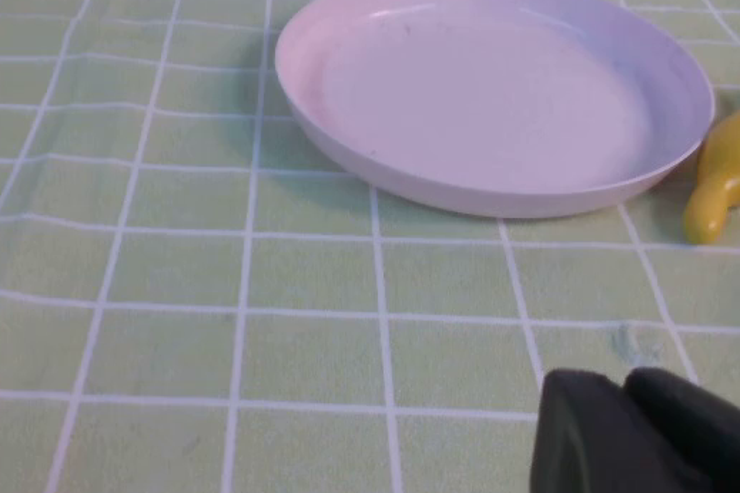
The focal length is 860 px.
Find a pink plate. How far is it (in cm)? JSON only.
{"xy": [494, 91], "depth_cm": 39.7}
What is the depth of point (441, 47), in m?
0.43
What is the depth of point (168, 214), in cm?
33.1
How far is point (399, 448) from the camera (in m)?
0.25
